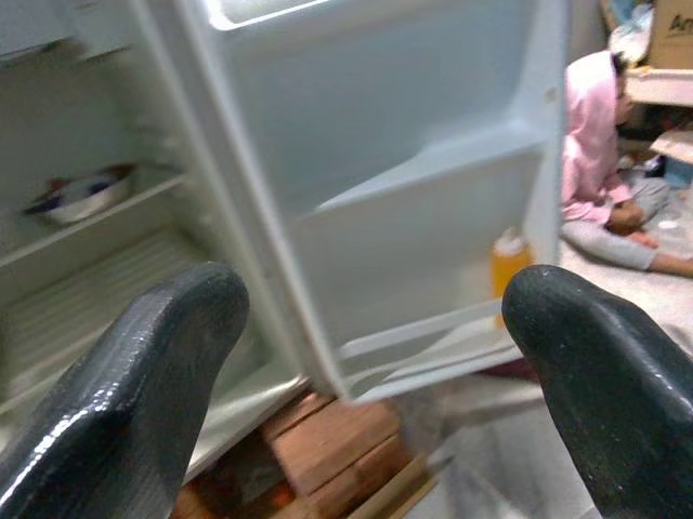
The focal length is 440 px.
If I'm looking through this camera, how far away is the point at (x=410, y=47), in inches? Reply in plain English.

The point at (x=410, y=47) lies at roughly 19.4 in from the camera.

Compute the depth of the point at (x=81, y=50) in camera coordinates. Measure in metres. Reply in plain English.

The estimated depth of the point at (x=81, y=50) from the camera is 0.548 m.

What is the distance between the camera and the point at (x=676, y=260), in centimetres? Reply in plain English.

Relative to the camera, the point at (x=676, y=260) sits at a depth of 114.5 cm.

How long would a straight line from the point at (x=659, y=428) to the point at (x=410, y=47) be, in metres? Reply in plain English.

Measured in 3D, the distance from the point at (x=659, y=428) to the point at (x=410, y=47) is 0.507 m.

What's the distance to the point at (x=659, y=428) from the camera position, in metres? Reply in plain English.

Along the camera's viewing axis, the point at (x=659, y=428) is 0.058 m out.

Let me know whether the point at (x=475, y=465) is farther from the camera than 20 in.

Yes.

